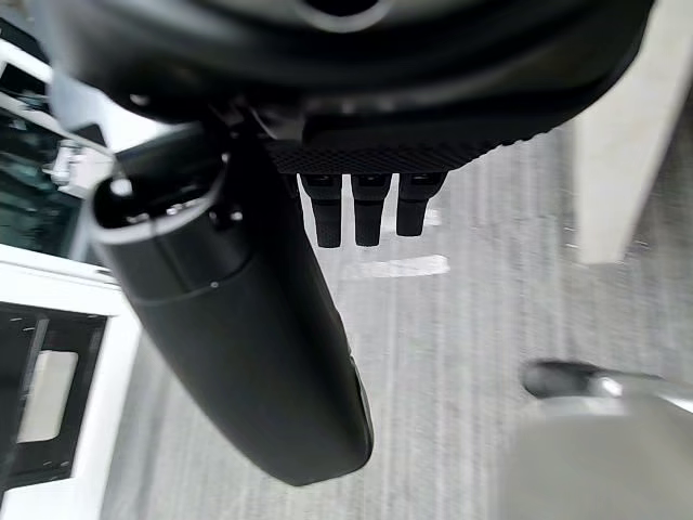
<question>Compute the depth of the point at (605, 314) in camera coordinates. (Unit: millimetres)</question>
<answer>521 millimetres.</answer>
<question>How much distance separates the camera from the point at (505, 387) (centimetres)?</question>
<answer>57.2 centimetres.</answer>
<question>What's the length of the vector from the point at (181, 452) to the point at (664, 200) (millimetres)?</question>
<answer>1316 millimetres.</answer>
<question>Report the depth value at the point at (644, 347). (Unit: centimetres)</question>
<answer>48.5 centimetres.</answer>
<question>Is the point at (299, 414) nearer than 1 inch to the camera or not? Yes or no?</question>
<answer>No.</answer>
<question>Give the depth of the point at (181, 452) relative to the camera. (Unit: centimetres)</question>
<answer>99.0 centimetres.</answer>
